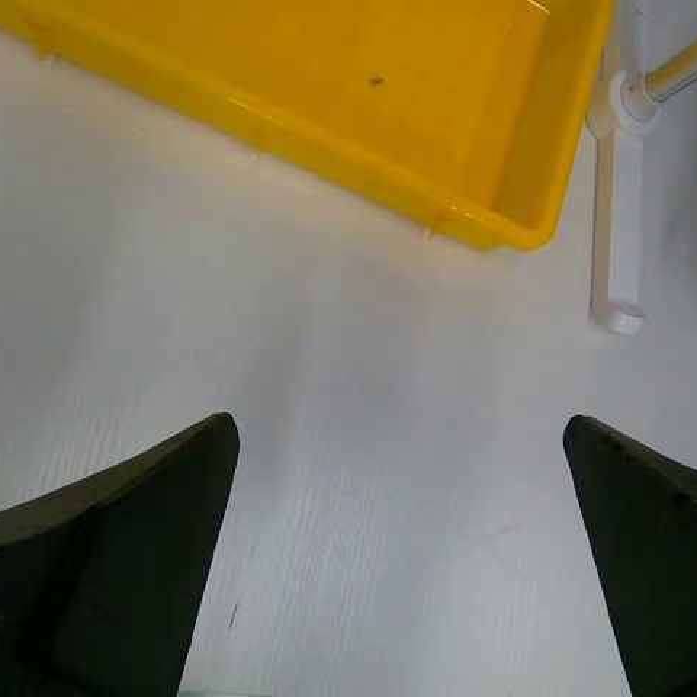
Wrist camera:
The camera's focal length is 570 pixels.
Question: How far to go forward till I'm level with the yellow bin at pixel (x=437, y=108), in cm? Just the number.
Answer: 32

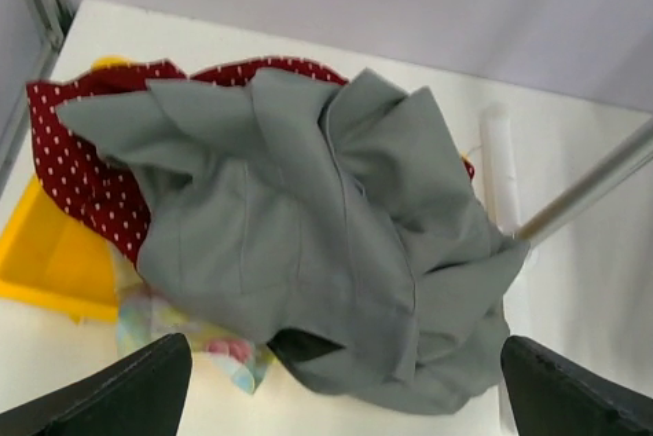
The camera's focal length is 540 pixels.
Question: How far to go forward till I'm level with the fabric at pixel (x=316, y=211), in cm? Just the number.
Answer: 14

